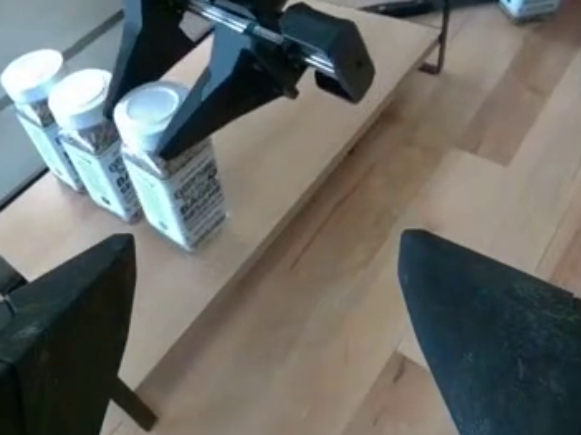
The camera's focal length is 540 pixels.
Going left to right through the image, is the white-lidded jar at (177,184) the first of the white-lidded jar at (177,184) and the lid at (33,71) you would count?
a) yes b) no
b

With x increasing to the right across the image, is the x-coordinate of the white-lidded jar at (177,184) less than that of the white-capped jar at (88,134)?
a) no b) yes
a

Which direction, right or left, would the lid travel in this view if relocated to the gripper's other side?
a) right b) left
a

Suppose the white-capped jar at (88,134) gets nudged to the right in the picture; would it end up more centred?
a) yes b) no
a

